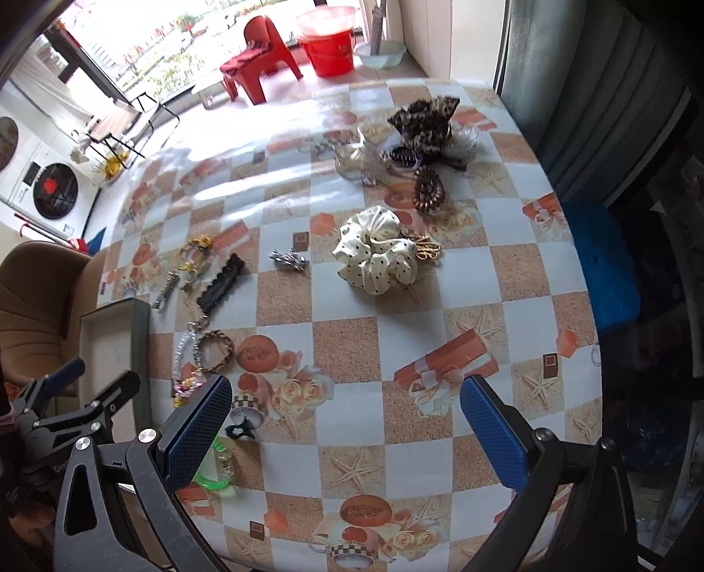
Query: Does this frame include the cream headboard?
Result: no
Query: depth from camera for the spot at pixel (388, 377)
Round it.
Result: 10 in
